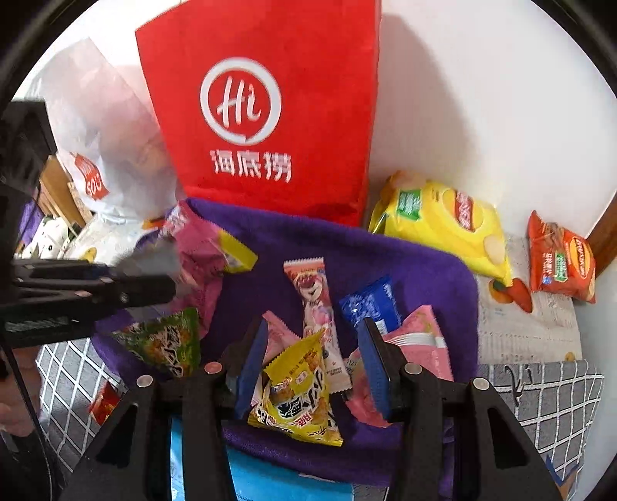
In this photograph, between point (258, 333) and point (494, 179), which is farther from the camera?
point (494, 179)

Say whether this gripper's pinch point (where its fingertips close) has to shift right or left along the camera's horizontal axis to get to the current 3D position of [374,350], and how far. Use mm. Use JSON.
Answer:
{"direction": "right", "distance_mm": 23}

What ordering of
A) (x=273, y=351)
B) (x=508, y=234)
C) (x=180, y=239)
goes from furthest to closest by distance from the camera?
1. (x=508, y=234)
2. (x=180, y=239)
3. (x=273, y=351)

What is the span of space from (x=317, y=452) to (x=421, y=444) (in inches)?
4.74

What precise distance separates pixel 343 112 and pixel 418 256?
0.146 m

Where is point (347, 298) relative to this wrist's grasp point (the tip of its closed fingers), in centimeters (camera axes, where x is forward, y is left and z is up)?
(6.6, -2.7, 0.7)

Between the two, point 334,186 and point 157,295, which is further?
point 334,186

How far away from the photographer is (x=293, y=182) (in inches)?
8.36

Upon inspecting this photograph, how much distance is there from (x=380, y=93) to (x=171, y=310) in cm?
29.6

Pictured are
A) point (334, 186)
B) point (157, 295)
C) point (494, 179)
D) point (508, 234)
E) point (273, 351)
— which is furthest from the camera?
point (508, 234)

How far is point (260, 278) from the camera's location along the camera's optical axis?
0.228m

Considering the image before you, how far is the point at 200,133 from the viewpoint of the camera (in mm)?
194

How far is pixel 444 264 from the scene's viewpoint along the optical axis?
0.669ft

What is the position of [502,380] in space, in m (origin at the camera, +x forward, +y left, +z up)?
(0.149, -0.177, -0.110)

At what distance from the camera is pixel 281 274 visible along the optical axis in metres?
0.230

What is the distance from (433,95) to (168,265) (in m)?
0.297

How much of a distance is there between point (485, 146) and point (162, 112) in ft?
1.228

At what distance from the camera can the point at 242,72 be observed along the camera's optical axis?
0.135m

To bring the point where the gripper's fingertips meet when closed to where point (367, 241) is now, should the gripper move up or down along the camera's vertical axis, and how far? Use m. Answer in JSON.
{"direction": "up", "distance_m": 0.057}

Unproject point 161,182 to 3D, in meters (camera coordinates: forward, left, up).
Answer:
(0.264, 0.208, 0.110)

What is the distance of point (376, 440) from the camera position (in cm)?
13.5

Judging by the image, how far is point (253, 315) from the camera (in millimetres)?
205

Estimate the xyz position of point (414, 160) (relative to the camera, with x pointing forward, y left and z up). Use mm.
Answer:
(263, -128, 130)

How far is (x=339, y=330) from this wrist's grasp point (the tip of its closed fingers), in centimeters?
6.7

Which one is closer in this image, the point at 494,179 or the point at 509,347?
the point at 509,347

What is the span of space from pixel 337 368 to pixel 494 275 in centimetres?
20.8

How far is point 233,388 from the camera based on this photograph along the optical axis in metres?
0.068
